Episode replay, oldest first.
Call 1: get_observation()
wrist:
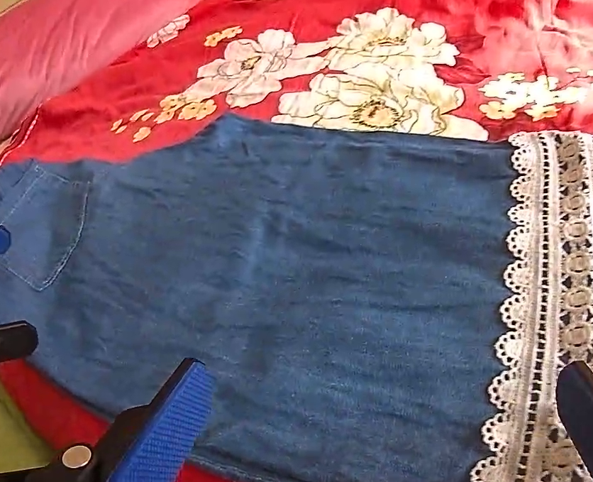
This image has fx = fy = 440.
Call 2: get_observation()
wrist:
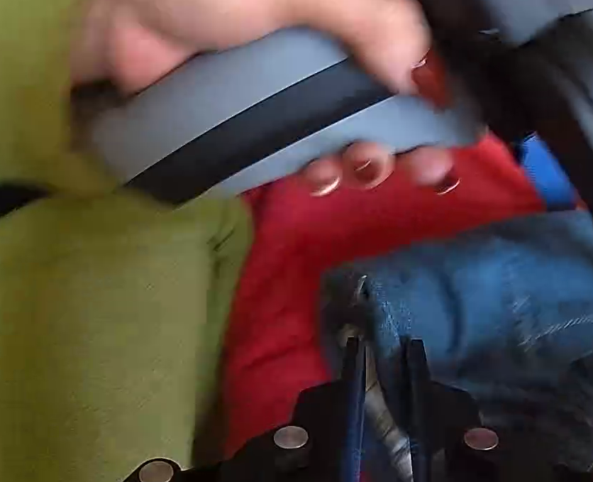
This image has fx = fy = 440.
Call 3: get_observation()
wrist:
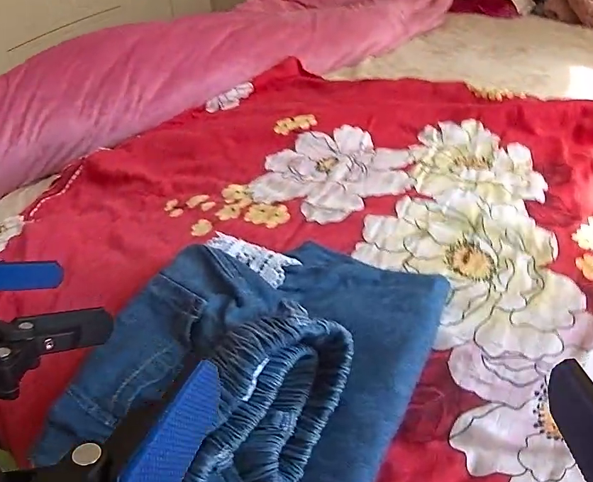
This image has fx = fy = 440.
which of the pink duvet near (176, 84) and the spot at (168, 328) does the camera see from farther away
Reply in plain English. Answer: the pink duvet near (176, 84)
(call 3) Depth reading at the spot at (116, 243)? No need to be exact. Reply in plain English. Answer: Maybe 41 cm.
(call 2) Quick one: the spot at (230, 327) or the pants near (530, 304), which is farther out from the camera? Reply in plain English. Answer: I'd go with the spot at (230, 327).
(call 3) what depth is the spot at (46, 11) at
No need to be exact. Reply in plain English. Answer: 184 cm.
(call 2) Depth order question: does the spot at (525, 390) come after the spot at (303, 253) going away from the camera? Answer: no
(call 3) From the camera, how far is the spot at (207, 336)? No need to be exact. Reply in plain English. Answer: Its depth is about 23 cm.
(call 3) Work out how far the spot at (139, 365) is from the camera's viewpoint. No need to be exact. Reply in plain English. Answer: About 23 cm.
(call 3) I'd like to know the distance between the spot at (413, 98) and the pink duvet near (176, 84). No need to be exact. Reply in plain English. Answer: Best guess: 39 cm.
